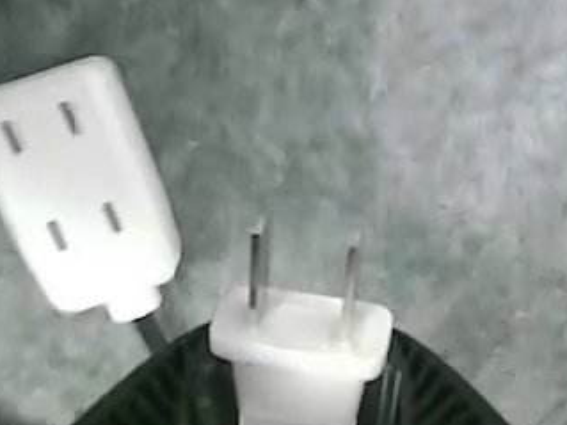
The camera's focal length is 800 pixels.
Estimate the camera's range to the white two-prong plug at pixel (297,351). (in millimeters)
It's about 120 mm away.

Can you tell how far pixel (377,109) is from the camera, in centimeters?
About 19.5 cm.

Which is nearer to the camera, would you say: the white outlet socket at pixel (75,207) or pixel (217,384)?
Pixel (217,384) sits closer.

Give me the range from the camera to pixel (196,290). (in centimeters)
It's about 20.5 cm away.

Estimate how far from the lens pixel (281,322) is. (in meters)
0.123 m from the camera.

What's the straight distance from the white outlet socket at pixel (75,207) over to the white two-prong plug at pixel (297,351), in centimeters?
The distance is about 7.6 cm.

